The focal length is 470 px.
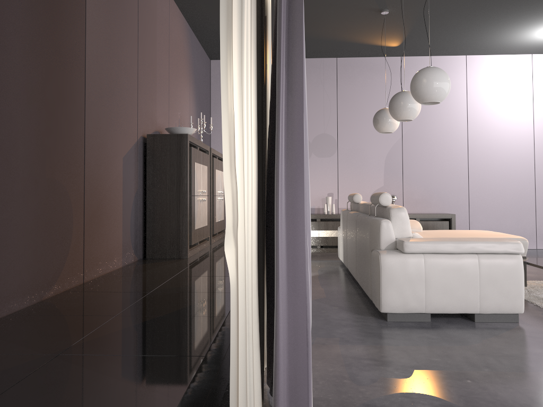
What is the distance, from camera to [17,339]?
1.76m

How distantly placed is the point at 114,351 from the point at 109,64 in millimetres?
2317

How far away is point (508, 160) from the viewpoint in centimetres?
721

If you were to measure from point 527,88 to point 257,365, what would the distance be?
7.22 metres

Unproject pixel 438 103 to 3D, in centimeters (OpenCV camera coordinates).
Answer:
(133, -62, 376)

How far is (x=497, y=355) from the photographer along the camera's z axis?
243cm

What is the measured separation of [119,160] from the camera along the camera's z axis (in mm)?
3523

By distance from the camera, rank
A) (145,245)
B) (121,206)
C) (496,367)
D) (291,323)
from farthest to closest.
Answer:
(145,245) > (121,206) > (496,367) > (291,323)

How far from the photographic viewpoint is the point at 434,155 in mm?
7266

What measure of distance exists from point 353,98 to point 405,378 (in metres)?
5.70

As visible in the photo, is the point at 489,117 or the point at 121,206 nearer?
the point at 121,206

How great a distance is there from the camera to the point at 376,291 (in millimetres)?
3167

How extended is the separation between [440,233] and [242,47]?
4.27 meters

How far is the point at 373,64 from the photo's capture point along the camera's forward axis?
7.35m

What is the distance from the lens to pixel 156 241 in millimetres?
4039

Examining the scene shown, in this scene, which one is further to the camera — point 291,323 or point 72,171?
point 72,171

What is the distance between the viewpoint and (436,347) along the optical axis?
101 inches

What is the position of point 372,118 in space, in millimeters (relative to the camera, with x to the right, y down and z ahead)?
(1576, -966, 7329)

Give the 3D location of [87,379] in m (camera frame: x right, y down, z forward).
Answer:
(-0.54, 0.58, 1.37)

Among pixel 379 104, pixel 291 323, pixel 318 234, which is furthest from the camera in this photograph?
pixel 379 104

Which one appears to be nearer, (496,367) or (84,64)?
(496,367)

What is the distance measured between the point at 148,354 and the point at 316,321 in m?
1.73

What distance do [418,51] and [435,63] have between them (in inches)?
16.8
